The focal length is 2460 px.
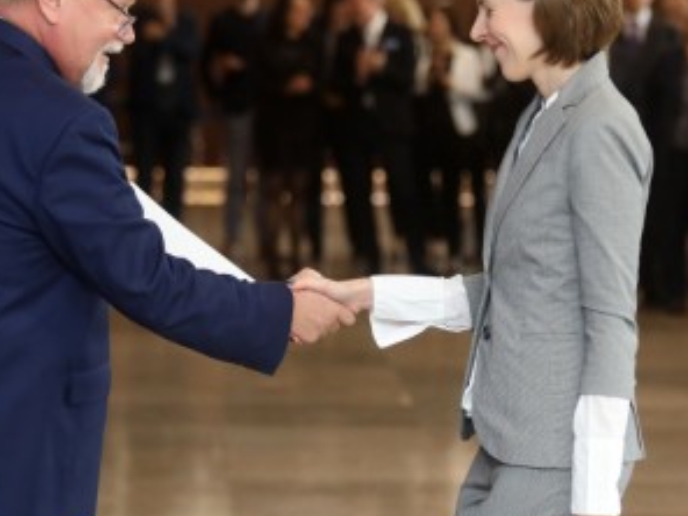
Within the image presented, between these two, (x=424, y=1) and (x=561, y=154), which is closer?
(x=561, y=154)

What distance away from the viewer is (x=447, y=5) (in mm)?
14508

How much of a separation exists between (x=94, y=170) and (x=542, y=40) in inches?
25.8

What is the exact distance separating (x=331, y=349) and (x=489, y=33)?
766 centimetres

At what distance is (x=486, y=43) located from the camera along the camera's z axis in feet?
11.4

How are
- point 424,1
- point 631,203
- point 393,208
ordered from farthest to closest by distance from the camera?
point 424,1, point 393,208, point 631,203

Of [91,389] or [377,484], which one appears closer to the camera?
[91,389]

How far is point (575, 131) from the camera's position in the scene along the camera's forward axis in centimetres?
341

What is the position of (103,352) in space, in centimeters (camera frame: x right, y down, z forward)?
(-34, 13, 348)

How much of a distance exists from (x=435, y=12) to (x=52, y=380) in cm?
1104

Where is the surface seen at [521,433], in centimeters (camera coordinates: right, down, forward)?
(25, 25, 346)

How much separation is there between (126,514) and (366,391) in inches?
107

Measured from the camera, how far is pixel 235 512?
733cm

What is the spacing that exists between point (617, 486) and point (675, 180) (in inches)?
363

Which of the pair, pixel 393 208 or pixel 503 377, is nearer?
pixel 503 377

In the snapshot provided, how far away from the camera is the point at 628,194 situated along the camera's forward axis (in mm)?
3403

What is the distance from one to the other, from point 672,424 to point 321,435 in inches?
53.1

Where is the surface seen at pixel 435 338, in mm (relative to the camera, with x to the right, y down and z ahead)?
(431, 377, 11559)

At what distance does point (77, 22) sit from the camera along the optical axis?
11.2 feet

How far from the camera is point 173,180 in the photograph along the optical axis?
14.6 metres

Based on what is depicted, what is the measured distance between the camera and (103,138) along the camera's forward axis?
10.9ft

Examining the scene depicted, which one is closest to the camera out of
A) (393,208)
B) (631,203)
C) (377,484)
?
(631,203)

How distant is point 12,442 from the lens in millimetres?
3334
